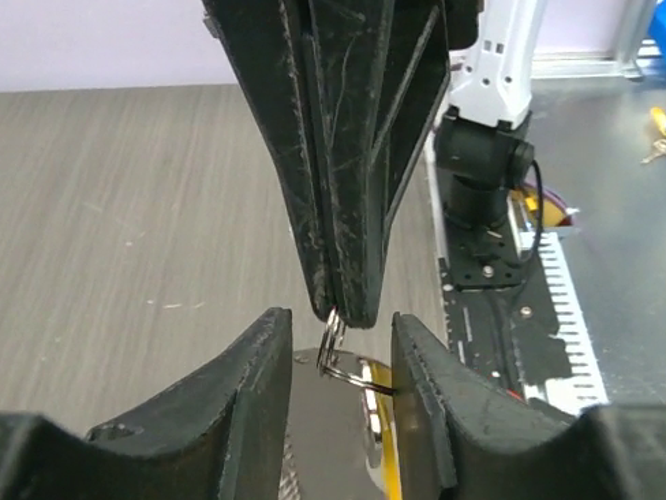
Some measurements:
The spot at pixel (476, 142) is how far from the camera? A rough figure will do.
Answer:
521 millimetres.
is the spot at pixel (491, 204) more distant from the lens than the spot at pixel (199, 96)
Answer:
No.
Judge whether the spot at pixel (356, 221) lies more than 200 millimetres away from the camera.
Answer:
No.
